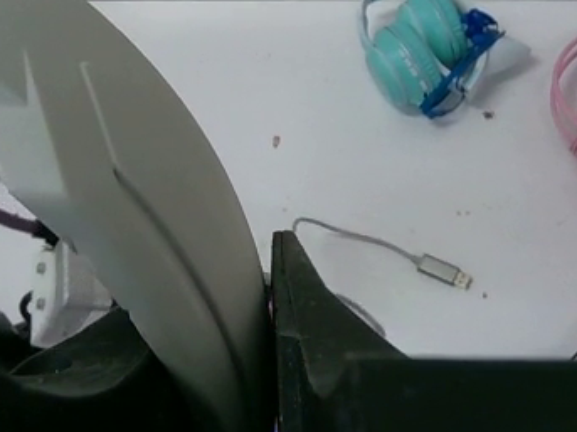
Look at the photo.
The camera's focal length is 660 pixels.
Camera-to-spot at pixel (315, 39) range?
76.4 cm
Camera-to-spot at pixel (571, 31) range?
67.1 cm
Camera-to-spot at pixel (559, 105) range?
61.6 cm
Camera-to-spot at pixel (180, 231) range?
9.1 cm
